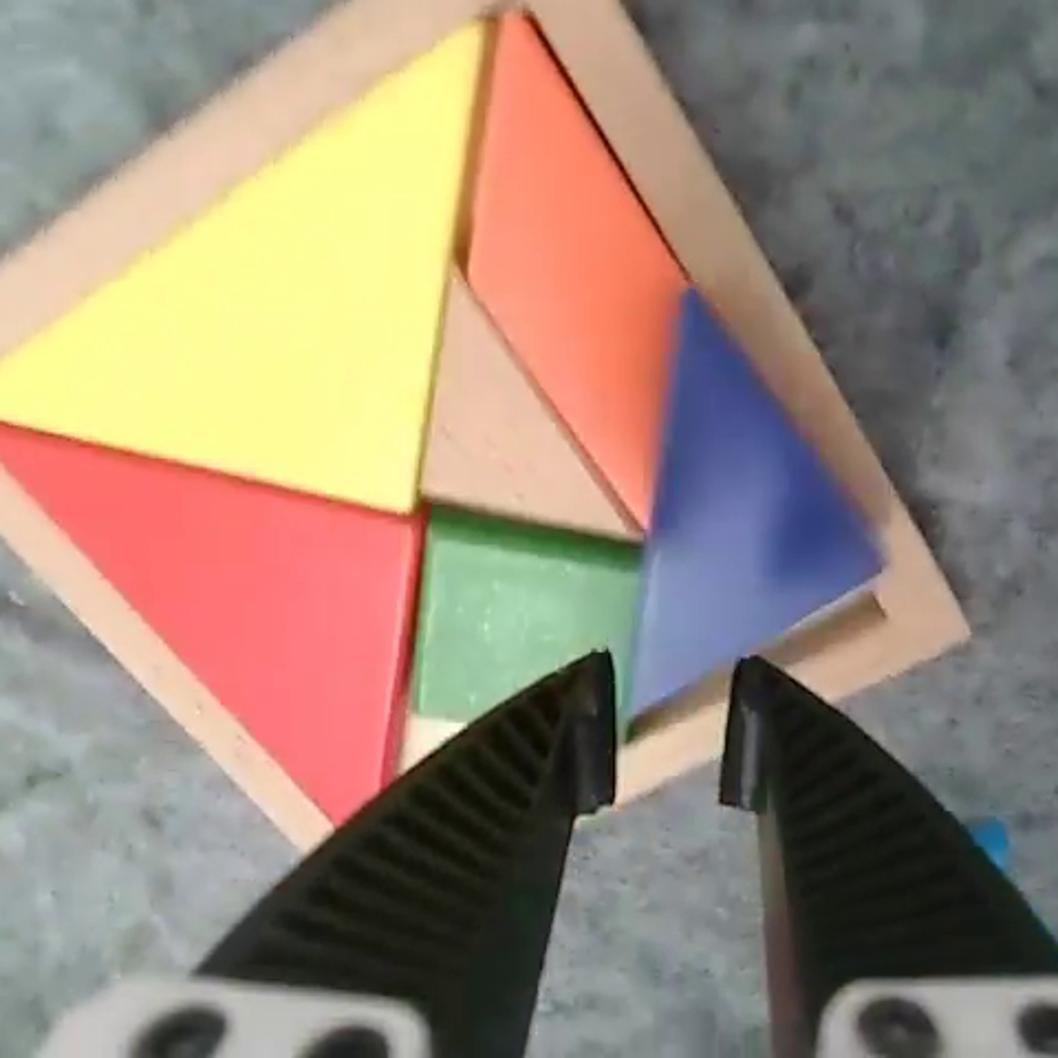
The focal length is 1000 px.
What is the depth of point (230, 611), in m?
0.161
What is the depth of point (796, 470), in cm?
14.8
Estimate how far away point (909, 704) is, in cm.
16.9
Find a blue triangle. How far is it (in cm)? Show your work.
Pixel: (743, 510)
Opposite edges: (652, 501), (873, 531)
Apparent size = sqrt((873 - 652)^2 + (531 - 501)^2) = 223 px
Actual size ≈ 3.4 cm
Depth = focal length * actual size / apparent size = 1000 * 3.4 / 223 = 15.2 cm
